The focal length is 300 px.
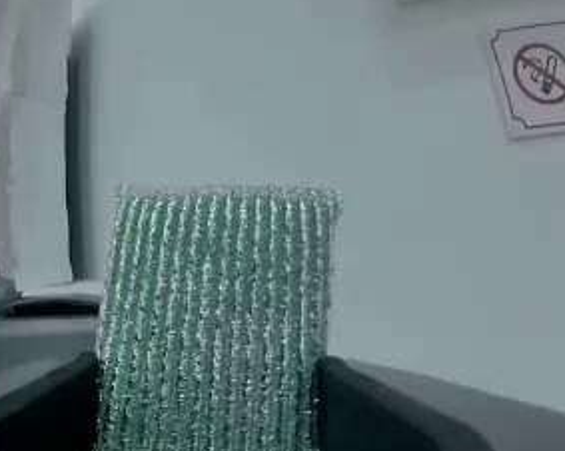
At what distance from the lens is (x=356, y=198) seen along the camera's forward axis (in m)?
0.337

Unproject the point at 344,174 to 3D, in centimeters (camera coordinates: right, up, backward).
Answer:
(7.0, 5.6, -34.0)

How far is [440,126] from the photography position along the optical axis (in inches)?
11.75

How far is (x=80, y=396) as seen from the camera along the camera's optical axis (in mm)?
64

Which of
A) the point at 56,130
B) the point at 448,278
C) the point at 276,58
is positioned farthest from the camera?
the point at 56,130

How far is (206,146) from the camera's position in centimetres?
40.5

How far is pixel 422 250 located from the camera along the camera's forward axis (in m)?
0.309

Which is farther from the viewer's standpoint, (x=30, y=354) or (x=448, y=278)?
(x=448, y=278)

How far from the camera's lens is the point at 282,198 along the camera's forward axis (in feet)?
0.344

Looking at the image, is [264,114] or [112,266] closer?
[112,266]

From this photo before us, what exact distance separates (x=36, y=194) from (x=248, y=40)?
1.430ft

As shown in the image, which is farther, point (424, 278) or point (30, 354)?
point (424, 278)

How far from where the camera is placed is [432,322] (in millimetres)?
304

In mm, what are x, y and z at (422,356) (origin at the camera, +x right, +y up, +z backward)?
(150, -135, -306)

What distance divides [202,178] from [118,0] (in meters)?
0.485

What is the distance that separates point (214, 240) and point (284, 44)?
356 mm

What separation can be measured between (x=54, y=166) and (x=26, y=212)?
0.335 ft

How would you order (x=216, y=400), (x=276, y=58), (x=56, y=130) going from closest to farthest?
(x=216, y=400) < (x=276, y=58) < (x=56, y=130)

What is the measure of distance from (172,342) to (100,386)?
27 millimetres

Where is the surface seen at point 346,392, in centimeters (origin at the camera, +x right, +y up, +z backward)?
(1.8, -4.2, -7.4)

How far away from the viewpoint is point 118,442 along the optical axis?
0.226ft

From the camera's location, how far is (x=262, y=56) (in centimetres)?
37.2

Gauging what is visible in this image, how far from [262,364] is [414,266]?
26.8 cm
